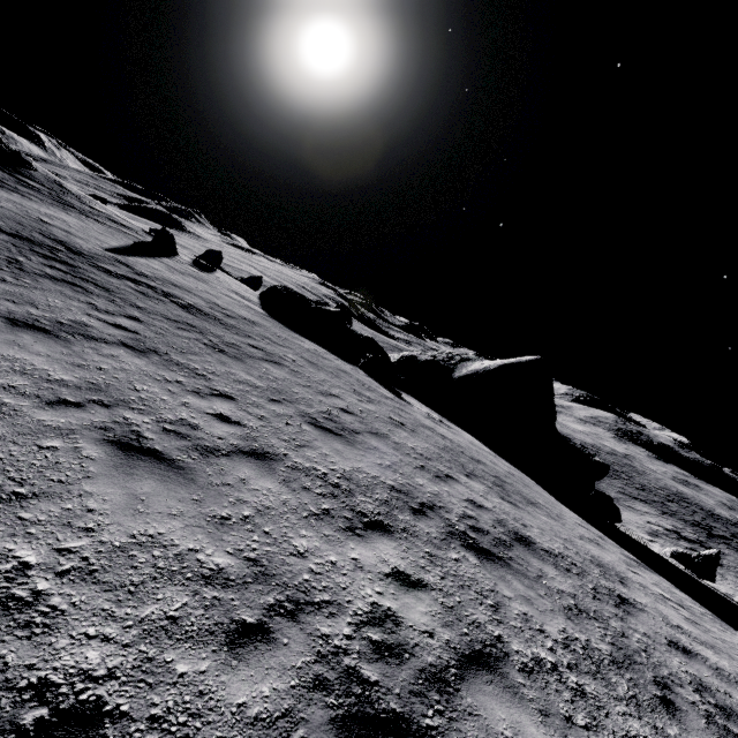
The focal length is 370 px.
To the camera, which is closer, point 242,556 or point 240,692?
point 240,692

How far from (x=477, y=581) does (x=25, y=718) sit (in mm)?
5226

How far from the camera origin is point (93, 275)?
38.2 feet

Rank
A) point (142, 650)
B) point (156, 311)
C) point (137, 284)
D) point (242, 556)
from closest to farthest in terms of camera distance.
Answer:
point (142, 650)
point (242, 556)
point (156, 311)
point (137, 284)

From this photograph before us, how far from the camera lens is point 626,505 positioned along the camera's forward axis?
4391cm

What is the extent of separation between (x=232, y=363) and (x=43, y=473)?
6.02 m

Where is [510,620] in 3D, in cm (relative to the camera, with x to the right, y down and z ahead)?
(196, 350, 513)

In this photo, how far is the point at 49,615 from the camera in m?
2.73

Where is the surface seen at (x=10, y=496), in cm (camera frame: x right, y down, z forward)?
(-338, 120, 348)

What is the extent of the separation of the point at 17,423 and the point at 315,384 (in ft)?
24.5

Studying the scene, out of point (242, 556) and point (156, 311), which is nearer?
point (242, 556)

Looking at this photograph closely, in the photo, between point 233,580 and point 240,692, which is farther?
point 233,580

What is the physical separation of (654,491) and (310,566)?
6559cm

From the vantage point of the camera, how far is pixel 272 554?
425cm

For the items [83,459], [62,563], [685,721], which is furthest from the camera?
[685,721]

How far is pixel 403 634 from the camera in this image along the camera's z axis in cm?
402

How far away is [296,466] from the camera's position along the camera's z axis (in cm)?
636

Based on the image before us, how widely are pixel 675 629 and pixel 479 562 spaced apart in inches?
193

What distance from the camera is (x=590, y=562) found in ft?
29.4

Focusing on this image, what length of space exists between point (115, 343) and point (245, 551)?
19.5 feet

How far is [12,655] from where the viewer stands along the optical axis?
2.43 metres

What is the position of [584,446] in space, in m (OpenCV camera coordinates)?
(36.08, 13.06, 61.91)

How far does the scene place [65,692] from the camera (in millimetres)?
2379
